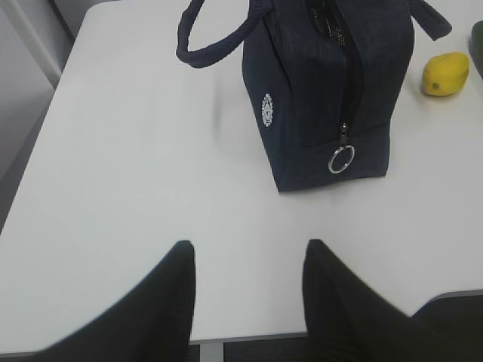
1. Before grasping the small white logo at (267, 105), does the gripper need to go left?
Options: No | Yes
No
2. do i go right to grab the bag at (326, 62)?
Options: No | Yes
Yes
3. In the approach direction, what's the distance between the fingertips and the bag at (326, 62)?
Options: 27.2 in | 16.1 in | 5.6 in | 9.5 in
5.6 in
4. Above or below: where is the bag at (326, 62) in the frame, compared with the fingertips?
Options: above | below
above
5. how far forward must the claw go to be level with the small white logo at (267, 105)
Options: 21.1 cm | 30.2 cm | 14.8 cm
21.1 cm
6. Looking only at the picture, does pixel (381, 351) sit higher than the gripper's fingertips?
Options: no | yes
no
